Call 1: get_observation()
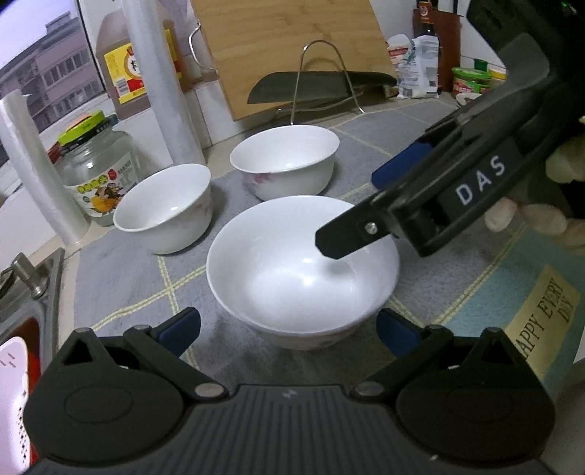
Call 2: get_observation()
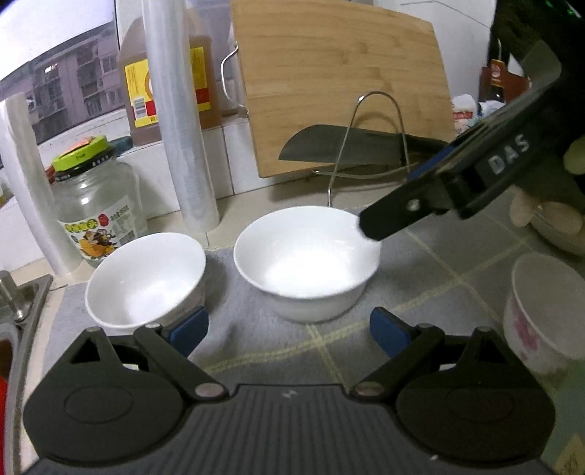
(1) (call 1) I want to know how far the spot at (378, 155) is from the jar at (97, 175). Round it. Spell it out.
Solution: Thirty-five centimetres
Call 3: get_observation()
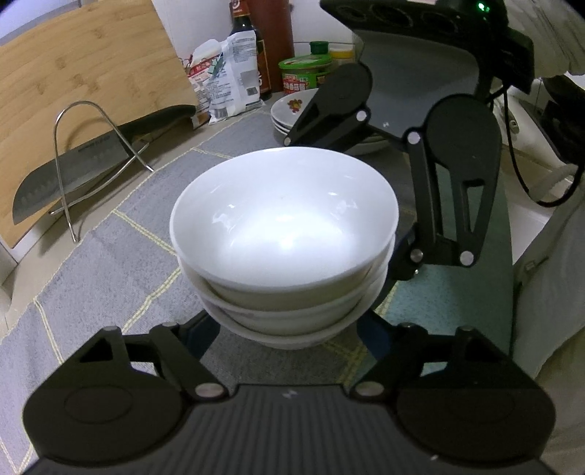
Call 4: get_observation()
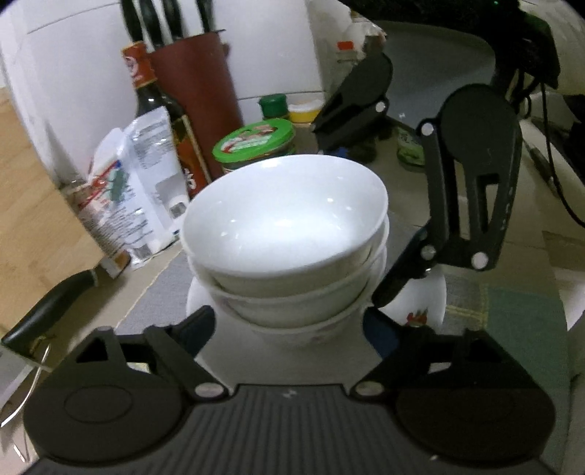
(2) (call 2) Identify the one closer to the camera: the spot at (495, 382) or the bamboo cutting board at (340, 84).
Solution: The spot at (495, 382)
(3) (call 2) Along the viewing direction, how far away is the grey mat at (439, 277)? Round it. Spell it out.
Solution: Twenty-three centimetres
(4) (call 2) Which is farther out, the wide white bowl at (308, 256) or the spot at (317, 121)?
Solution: The spot at (317, 121)
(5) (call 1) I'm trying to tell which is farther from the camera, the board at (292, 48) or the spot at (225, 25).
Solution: The board at (292, 48)
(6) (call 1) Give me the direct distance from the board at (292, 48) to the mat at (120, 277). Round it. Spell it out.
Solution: Forty centimetres
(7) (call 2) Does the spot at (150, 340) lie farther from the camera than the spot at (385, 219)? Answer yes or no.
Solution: No
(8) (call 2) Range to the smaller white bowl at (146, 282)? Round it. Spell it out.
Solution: Twenty-three centimetres
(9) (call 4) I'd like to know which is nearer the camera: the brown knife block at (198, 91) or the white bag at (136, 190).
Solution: The white bag
